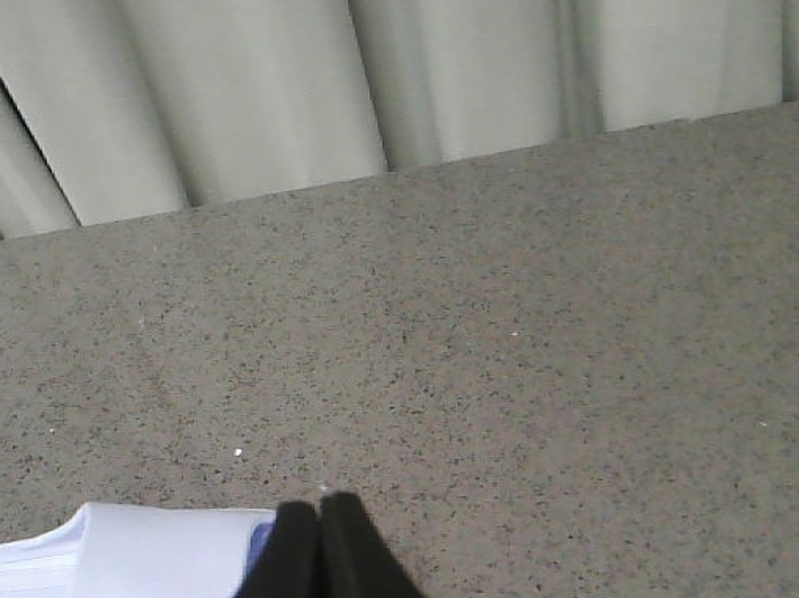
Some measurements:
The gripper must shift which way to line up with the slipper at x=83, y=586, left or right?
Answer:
left
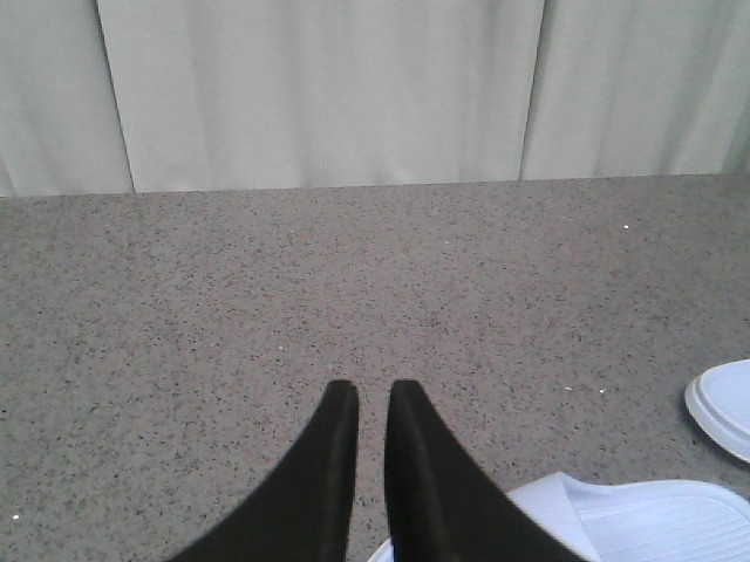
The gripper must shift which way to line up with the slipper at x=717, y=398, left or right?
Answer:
right
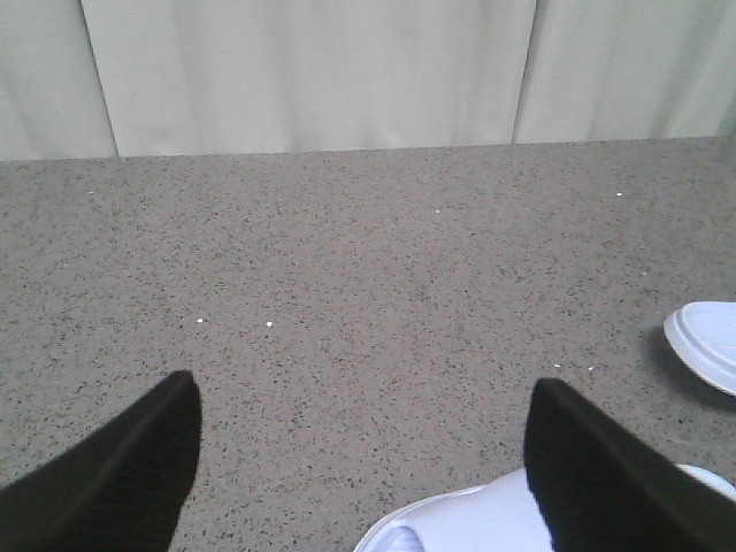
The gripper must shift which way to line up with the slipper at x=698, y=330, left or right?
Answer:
right
